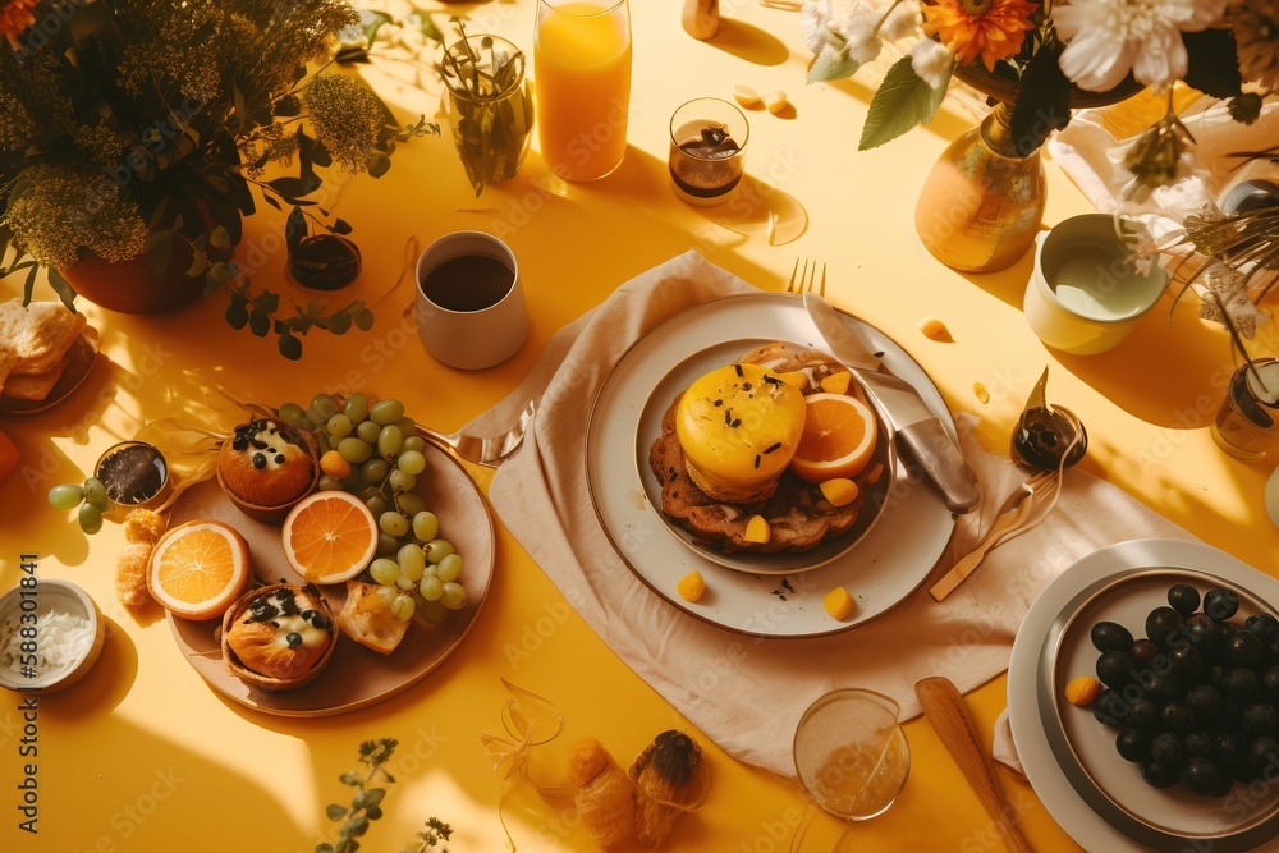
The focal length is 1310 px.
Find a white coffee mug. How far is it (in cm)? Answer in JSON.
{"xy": [1087, 287], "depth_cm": 97.7}
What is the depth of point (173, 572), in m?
0.868
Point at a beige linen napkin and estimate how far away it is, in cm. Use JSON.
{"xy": [733, 661], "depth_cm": 89.1}
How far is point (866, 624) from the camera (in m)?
0.886
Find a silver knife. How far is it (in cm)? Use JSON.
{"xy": [901, 411], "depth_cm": 92.0}
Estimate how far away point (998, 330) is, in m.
1.009
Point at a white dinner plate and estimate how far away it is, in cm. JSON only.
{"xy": [733, 587], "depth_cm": 89.3}
